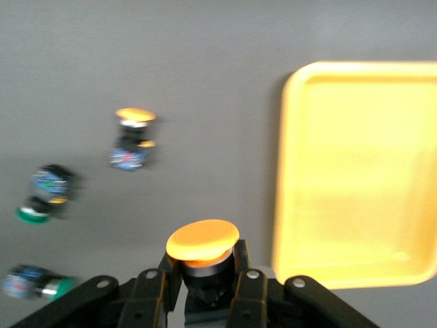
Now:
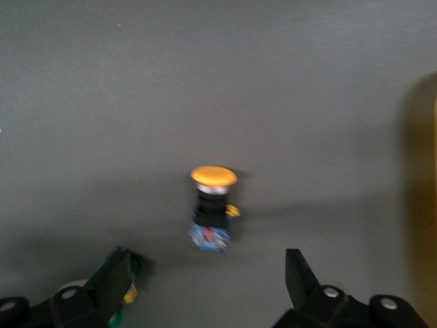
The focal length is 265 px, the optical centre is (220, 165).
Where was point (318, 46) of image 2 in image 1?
[221, 35]
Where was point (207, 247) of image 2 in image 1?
[124, 166]
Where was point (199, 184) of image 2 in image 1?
[125, 119]
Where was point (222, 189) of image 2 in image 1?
[142, 123]
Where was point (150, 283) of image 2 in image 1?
[77, 194]
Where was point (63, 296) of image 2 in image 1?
on the gripper
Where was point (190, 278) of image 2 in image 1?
[110, 193]
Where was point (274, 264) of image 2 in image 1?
[174, 188]
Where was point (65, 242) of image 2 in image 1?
[7, 152]
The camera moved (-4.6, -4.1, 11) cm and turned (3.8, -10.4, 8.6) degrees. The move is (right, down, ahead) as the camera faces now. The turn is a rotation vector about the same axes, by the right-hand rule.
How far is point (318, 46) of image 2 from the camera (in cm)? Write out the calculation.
In image 1: (221, 35)
Lens distortion: small
With the camera's turn undone = (221, 35) rotated by (-3.8, 10.4, -8.6) degrees = (251, 53)
Parallax in x = 251 - 318 = -67 px
Pixels from centre = 251 - 220 = 31 px
Depth = (focal length * move right - pixels from centre * move ahead) / parallax = (265 * (-4.6) - 31 * 11) / (-67) = (-1219 - 341) / (-67) = -1560 / (-67) = 23.3 cm
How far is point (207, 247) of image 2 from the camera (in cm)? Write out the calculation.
In image 1: (124, 166)
Lens distortion: small
With the camera's turn undone = (124, 166) rotated by (-3.8, 10.4, -8.6) degrees = (178, 193)
Parallax in y = 193 - 247 = -54 px
Pixels from centre = 193 - 165 = 28 px
Depth = (focal length * move down - pixels from centre * move ahead) / parallax = (265 * (-4.1) - 28 * 11) / (-54) = (-1086.5 - 308) / (-54) = -1394.5 / (-54) = 25.8 cm
